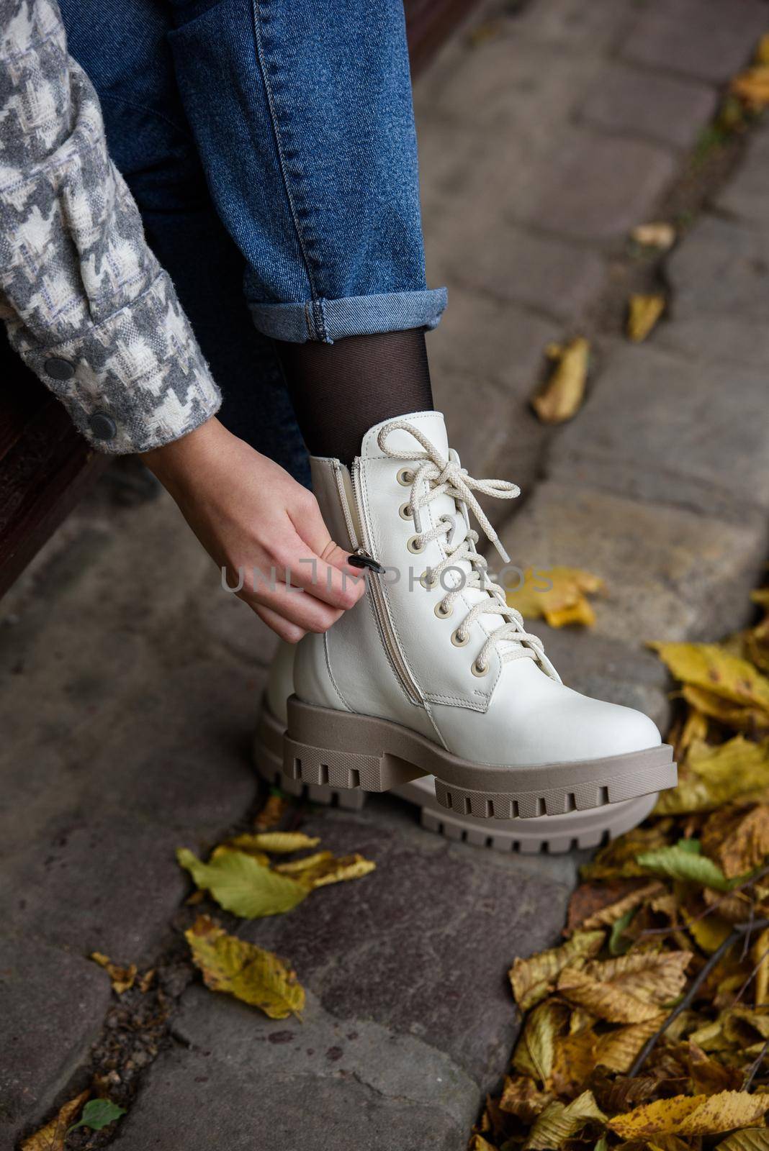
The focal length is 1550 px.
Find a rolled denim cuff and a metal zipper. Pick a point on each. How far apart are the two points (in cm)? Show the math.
Rolled denim cuff: pixel (350, 316), depth ≈ 103.1 cm
Metal zipper: pixel (381, 602), depth ≈ 108.0 cm
Difference in the image plane ≈ 19.3 cm
Depth difference = 108.0 - 103.1 = 4.9 cm
Straight-line distance = sqrt(difference in the image plane^2 + depth difference^2) = sqrt(19.3^2 + 4.9^2) = 19.9 cm
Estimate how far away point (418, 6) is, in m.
1.496
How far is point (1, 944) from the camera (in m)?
1.110
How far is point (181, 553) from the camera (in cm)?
143.3
